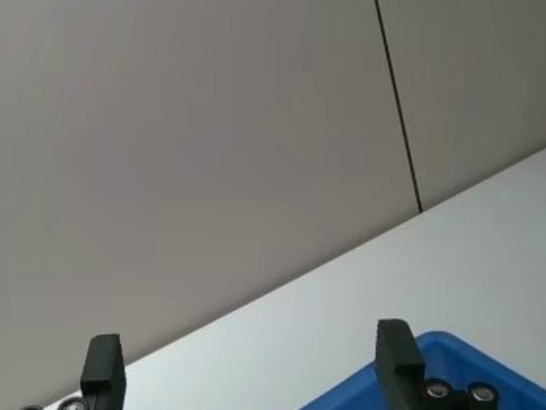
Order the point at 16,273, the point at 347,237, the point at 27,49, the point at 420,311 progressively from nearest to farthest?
1. the point at 27,49
2. the point at 16,273
3. the point at 420,311
4. the point at 347,237

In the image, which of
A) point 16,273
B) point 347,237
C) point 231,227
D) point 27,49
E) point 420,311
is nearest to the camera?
point 27,49

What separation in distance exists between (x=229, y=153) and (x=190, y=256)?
10.3 cm

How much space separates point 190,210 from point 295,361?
16.2 centimetres

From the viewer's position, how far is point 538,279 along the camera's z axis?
0.561 m

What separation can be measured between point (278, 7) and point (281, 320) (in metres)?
0.291

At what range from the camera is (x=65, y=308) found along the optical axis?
1.775ft

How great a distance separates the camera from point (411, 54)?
0.650 meters

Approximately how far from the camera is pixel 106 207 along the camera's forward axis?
1.759 feet

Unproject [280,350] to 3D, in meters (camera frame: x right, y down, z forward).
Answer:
(0.005, 0.124, 0.553)

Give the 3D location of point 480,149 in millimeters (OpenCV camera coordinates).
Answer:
(235, -65, 728)

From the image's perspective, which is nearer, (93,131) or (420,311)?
(93,131)

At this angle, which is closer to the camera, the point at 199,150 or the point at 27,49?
the point at 27,49

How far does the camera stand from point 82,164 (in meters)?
0.516

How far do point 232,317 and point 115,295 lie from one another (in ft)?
0.383

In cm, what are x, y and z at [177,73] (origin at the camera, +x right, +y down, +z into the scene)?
(-8.4, -11.6, 53.7)

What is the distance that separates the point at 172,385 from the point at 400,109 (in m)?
0.357

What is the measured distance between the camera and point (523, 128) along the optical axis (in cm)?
74.9

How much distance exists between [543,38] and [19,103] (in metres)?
0.581

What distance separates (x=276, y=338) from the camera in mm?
570

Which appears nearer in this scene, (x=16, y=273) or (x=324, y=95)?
(x=16, y=273)

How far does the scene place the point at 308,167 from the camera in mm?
627

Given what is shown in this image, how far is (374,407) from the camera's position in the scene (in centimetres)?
39.2
